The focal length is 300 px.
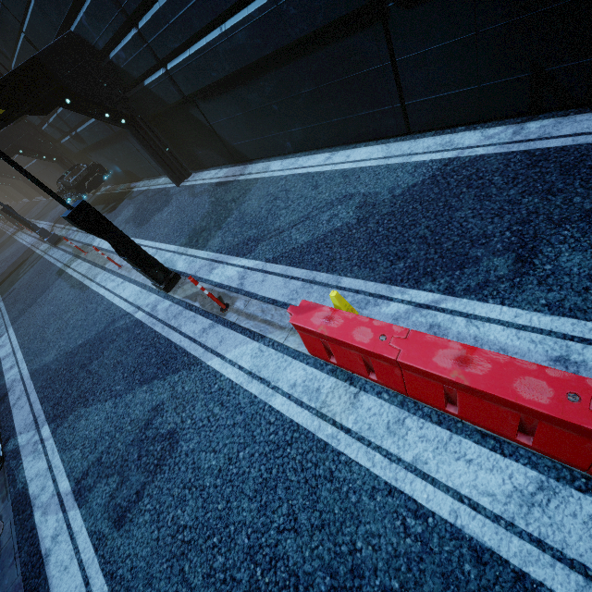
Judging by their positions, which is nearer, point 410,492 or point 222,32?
point 410,492

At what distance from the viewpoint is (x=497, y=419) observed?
2482mm

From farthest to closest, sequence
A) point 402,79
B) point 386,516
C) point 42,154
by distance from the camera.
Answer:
point 42,154 > point 402,79 > point 386,516

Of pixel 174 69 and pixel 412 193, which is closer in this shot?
pixel 412 193

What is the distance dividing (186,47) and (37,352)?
9.46 metres

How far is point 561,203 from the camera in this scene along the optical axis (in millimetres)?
3705

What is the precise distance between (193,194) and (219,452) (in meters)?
8.94

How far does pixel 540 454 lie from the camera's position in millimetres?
2492

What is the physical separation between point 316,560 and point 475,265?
3.70 m

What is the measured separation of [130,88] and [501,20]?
1042cm

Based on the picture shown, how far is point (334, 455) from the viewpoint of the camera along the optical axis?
3.28 m

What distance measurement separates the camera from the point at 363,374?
137 inches

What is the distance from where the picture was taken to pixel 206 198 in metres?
9.61

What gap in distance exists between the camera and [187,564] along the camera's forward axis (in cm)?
335

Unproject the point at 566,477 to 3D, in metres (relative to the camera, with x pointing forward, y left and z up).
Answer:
(2.38, -2.17, -1.46)

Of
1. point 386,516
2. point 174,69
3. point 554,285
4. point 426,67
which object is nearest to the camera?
point 386,516

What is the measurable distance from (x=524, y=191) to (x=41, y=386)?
10927mm

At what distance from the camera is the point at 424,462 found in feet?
9.36

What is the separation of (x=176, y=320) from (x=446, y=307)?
5.18 meters

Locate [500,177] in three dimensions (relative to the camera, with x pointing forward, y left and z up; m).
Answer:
(4.40, -3.05, 1.77)

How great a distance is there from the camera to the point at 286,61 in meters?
6.21

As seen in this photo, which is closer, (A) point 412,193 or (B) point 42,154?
(A) point 412,193

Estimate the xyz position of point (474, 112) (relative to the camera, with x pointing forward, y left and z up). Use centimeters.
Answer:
(520, -313, 323)
